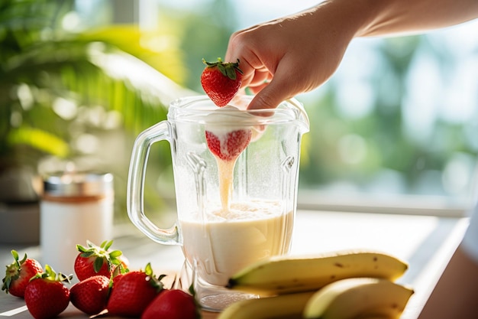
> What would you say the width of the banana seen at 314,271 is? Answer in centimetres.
3.1 cm.
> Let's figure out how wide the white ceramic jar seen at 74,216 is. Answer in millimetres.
99 mm.
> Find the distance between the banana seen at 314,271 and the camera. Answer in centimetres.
92.1 cm.
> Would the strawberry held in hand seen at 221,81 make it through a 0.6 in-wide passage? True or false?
False.
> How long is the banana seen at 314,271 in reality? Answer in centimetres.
15.9 cm.
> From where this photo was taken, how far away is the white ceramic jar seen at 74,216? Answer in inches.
50.2 in.
